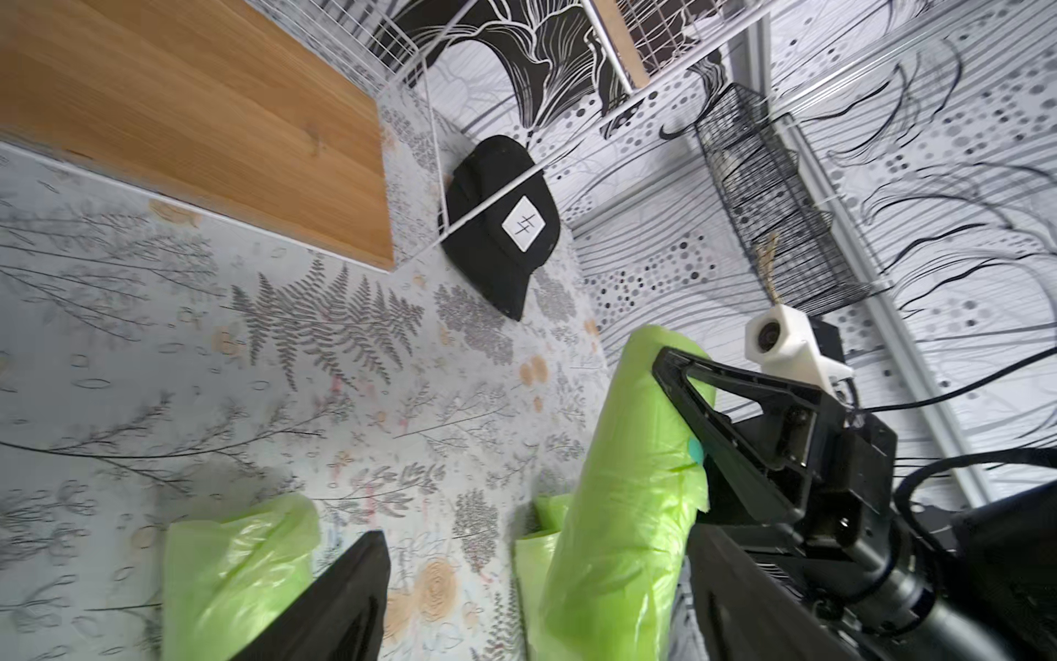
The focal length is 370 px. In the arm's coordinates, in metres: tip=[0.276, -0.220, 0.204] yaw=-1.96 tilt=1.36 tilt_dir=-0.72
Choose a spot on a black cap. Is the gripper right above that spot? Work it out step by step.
Black cap: at (504, 244)
Where the gripper would land: (229, 595)
Gap right in the image ≈ 0.138 m
Gap up in the image ≈ 0.372 m
Image right, in the arm's axes = (cos(yaw), sin(yaw)) = (cos(-1.96), sin(-1.96)) = (-0.379, -0.925)
Image up, in the arm's axes = (-sin(yaw), cos(yaw)) = (0.925, -0.379)
Move = gap right × image right + gap up × image up = 0.138 × (-0.379, -0.925) + 0.372 × (0.925, -0.379) = (0.292, -0.269) m
New position = tip + move = (0.276, -0.220) + (0.292, -0.269) = (0.568, -0.489) m
Length of the move = √(0.292² + (-0.269)²) = 0.397 m
Lined up (within 0.02 m)? 0.397 ≥ 0.02, so no
